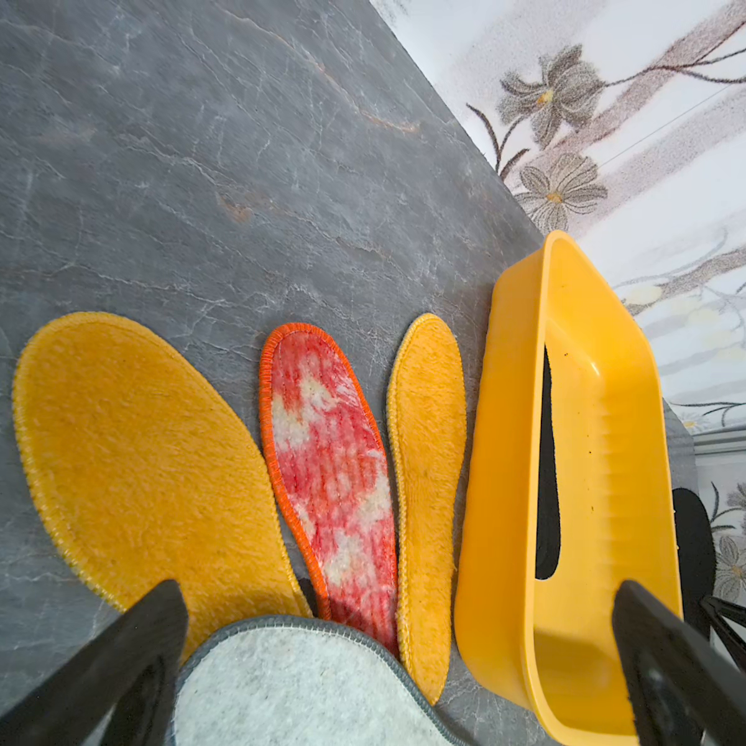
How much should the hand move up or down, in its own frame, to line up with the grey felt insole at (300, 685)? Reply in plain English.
It's 111 mm down in the gripper's frame.
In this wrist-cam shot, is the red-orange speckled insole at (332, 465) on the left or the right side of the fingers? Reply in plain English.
Left.
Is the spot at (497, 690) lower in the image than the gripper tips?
Yes.
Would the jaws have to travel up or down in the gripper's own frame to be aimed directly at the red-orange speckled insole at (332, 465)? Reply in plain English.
Shift down.
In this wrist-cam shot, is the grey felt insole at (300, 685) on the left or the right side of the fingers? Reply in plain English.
Left.
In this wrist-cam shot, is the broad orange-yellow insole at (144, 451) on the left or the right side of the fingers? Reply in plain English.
Left.
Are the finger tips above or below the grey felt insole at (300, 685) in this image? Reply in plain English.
The finger tips appear above the grey felt insole at (300, 685) in the image.
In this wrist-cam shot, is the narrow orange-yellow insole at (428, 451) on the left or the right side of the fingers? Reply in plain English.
Right.
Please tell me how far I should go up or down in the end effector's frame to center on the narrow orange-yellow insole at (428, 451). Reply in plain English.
It's 88 mm down in the gripper's frame.
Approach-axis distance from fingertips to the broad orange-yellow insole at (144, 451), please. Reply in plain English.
Roughly 78 mm.
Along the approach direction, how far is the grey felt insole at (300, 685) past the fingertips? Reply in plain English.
That'd be 42 mm.
